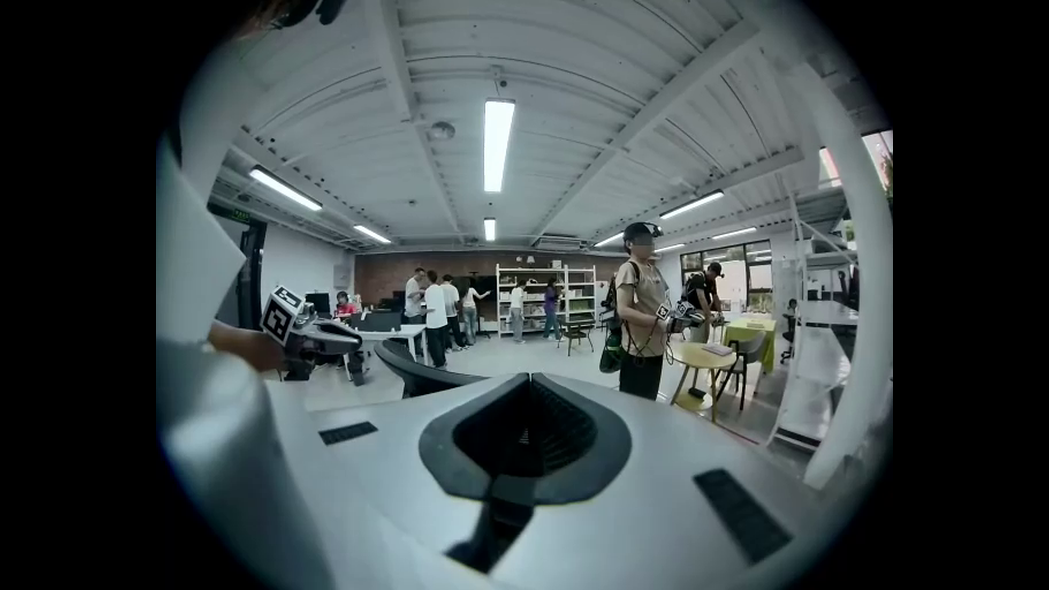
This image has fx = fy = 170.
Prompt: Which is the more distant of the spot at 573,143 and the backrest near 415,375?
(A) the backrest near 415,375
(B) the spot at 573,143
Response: (B) the spot at 573,143

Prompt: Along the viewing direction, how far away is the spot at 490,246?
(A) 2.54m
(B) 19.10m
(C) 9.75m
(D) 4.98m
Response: (D) 4.98m

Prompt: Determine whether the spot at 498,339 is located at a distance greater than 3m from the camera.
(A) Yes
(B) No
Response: (A) Yes

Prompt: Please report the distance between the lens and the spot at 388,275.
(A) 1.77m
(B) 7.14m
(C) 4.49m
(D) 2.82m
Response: (C) 4.49m

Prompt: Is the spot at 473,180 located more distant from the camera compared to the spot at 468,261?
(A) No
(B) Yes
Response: (A) No

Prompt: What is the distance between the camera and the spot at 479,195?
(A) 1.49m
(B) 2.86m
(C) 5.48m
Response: (B) 2.86m

